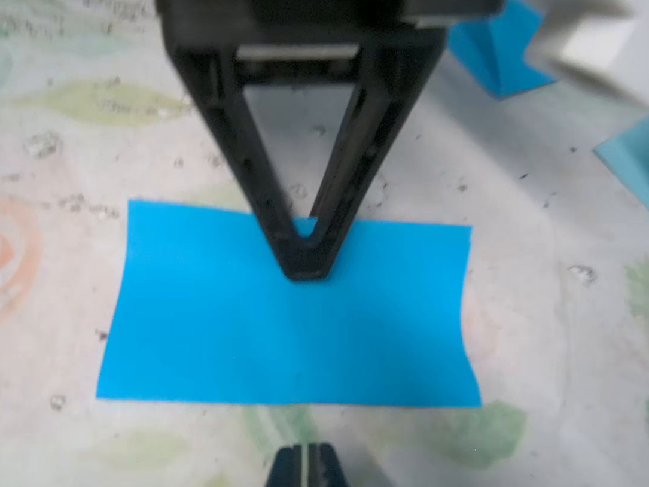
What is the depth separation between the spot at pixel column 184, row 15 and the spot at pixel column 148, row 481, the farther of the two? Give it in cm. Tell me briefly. The gap is 2.2 cm.
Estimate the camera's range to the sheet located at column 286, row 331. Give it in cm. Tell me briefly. That's 13.2 cm.
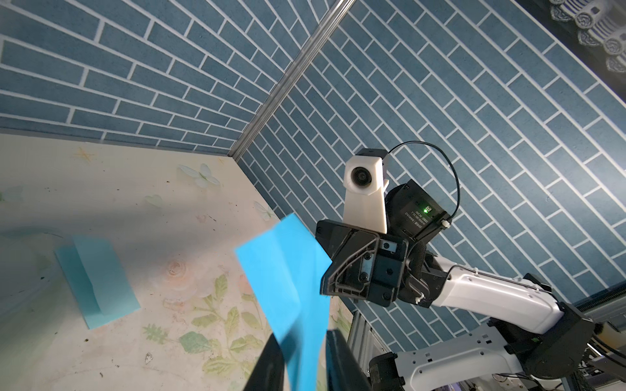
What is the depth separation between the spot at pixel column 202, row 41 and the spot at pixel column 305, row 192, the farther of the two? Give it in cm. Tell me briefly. The gap is 30.8 cm.
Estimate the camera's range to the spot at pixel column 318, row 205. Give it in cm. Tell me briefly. That's 76.8 cm.
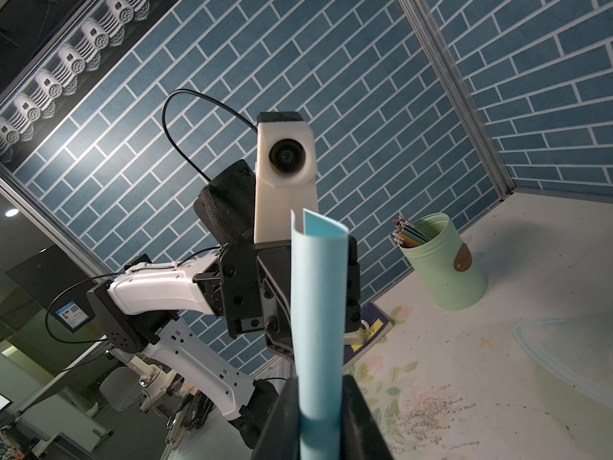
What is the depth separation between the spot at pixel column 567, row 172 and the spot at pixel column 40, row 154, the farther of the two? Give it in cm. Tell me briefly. The gap is 9.9 cm.
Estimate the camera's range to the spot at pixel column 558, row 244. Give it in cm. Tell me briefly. That's 46.1 cm.
